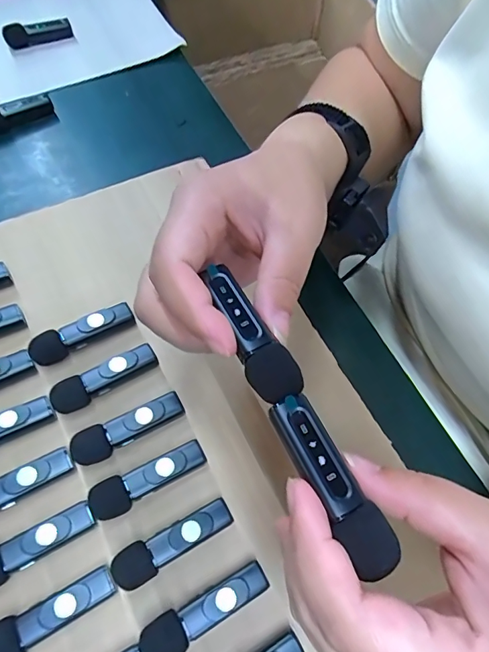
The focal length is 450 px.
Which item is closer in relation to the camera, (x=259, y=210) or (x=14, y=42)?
(x=259, y=210)

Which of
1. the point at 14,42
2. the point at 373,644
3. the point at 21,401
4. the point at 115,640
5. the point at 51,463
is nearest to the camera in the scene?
the point at 373,644

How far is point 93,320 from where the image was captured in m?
0.28

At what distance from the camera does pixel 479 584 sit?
13.3 cm

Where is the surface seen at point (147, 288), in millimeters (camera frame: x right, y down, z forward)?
(-42, -16, 196)

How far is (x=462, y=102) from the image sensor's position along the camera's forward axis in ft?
0.74

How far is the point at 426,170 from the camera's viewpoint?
0.24m

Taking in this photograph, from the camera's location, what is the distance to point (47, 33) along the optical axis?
45.5cm

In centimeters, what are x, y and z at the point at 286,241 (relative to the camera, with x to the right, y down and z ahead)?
(1.8, -3.6, 19.3)

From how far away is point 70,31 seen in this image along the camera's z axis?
461mm

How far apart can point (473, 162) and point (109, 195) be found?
25.0cm

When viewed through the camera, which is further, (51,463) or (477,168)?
(51,463)

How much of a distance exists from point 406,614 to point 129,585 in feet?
0.49

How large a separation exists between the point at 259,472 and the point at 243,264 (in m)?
0.11

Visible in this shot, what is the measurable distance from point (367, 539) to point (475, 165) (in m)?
0.18

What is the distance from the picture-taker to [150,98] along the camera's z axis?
429mm

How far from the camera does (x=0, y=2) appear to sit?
499 mm

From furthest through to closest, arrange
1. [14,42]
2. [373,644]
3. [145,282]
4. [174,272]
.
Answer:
1. [14,42]
2. [145,282]
3. [174,272]
4. [373,644]

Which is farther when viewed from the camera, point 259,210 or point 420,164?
point 420,164

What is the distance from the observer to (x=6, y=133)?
404mm

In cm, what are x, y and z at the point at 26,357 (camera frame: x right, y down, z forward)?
(-13.3, 1.9, 27.4)

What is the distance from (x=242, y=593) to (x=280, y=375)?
4.83 inches

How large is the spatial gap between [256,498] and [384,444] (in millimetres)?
86
